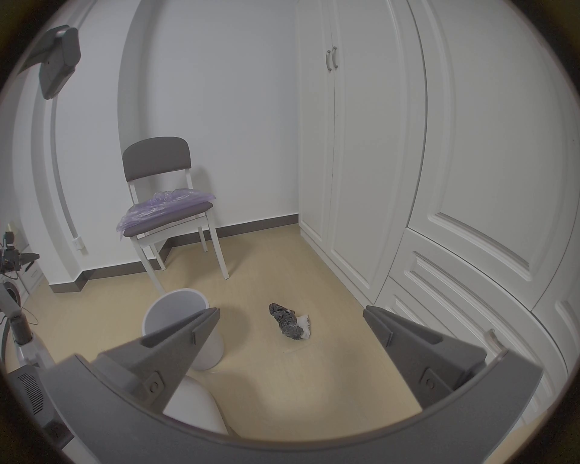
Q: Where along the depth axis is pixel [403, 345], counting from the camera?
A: 5.3 centimetres
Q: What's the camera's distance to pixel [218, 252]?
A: 75.1 centimetres
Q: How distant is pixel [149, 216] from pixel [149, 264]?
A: 21.2 centimetres
